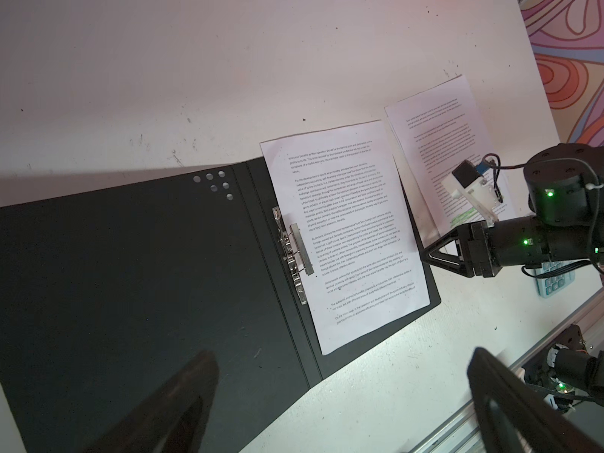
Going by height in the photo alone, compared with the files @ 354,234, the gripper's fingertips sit lower.
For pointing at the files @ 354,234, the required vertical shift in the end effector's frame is down.
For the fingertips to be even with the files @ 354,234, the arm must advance 0.285 metres.
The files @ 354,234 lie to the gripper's right.
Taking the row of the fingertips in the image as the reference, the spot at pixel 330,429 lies below it.
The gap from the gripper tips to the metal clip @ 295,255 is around 0.273 metres.
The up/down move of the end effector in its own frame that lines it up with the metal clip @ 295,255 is 0.113 metres down.
